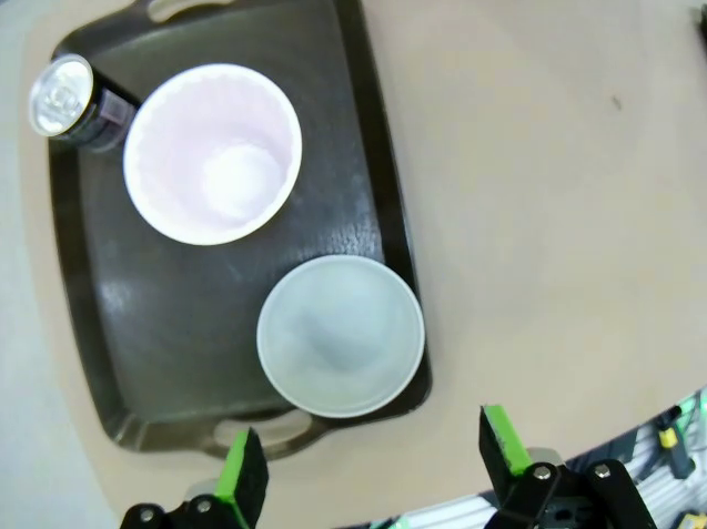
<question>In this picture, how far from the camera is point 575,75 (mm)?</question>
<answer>339 millimeters</answer>
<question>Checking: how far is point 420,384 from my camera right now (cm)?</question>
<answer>33.4 centimeters</answer>
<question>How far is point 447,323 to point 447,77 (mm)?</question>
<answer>220 millimeters</answer>
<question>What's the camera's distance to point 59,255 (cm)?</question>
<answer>28.3 centimeters</answer>
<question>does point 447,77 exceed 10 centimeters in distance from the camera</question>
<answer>yes</answer>
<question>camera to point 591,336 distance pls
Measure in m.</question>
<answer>0.365 meters</answer>
